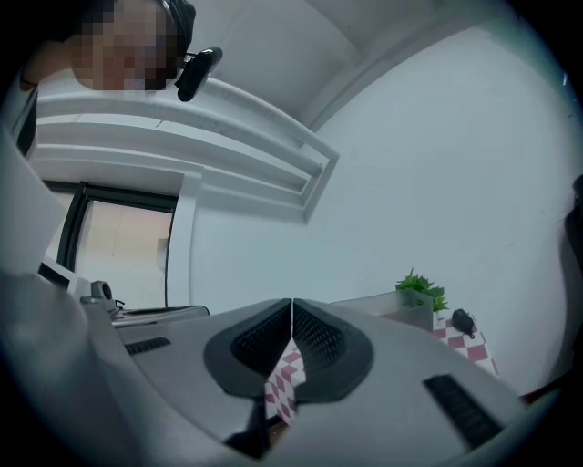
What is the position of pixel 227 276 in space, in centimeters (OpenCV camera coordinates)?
(-36.8, 25.7, 70.0)

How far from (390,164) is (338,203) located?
1.455 feet

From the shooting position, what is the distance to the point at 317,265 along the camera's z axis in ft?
3.569

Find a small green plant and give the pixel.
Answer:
(420,290)

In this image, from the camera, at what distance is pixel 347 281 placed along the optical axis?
0.866m

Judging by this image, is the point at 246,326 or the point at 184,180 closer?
the point at 246,326

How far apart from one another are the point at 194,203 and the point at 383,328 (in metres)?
0.872

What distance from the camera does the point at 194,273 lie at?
1.974ft

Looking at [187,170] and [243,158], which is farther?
[243,158]

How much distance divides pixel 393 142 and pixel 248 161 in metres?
1.025

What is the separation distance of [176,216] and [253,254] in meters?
0.493

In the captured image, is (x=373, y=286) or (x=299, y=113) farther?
(x=299, y=113)

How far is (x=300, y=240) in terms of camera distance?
113.1cm

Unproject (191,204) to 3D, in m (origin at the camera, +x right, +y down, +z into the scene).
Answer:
(-0.558, -0.143, 0.648)

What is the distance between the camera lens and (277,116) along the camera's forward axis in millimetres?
670

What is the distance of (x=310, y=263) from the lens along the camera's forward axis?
111.0cm

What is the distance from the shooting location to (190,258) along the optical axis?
0.612 metres

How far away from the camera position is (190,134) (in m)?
0.677
